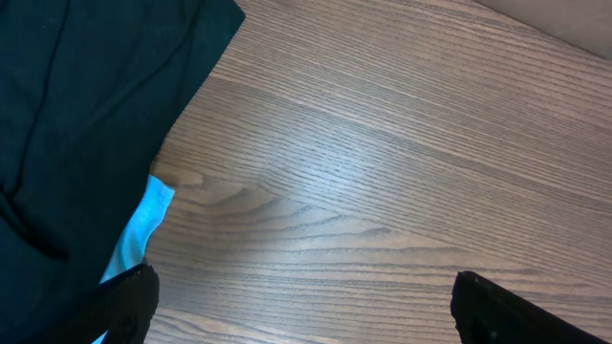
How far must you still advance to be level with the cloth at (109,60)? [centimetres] The cloth at (109,60): 18.9 cm.
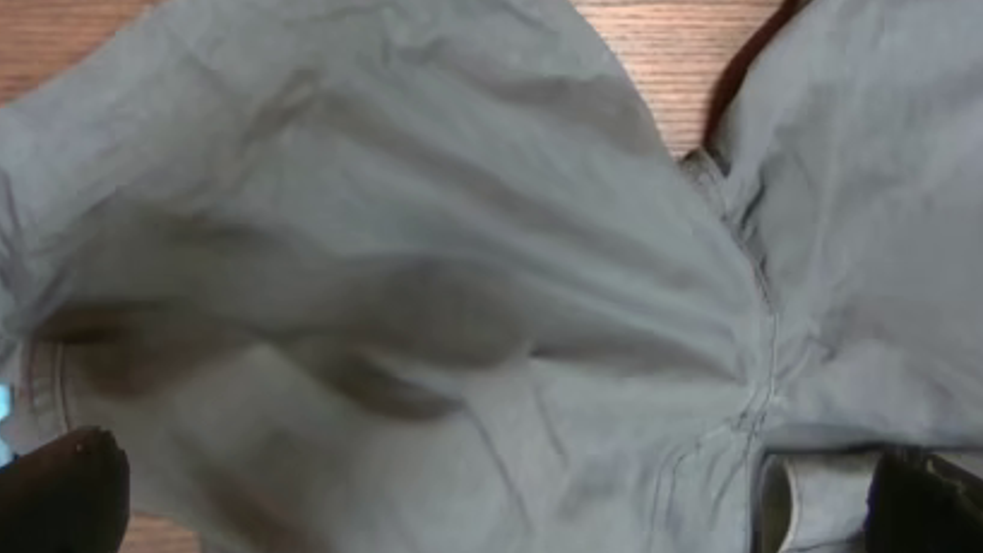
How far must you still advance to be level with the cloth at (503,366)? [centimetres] The cloth at (503,366): 19.0 cm.
